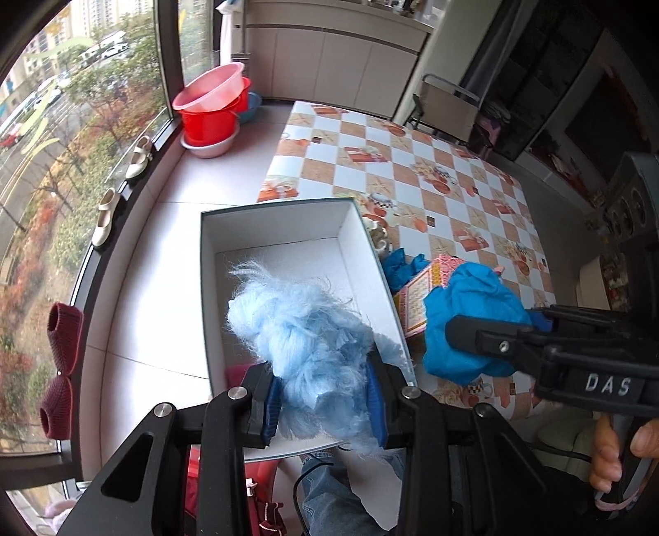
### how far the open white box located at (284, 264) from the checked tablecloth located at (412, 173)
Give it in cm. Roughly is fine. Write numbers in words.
thirty-eight centimetres

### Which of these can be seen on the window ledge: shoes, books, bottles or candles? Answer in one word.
Shoes

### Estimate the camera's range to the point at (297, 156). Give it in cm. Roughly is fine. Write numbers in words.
forty-eight centimetres

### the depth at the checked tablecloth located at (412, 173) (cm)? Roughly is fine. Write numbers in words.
fifty-two centimetres

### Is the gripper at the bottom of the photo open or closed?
Its jaws are apart, with a fluffy light blue bundle between them.

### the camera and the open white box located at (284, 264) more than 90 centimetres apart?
no

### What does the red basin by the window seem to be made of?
It seems to be made of plastic.

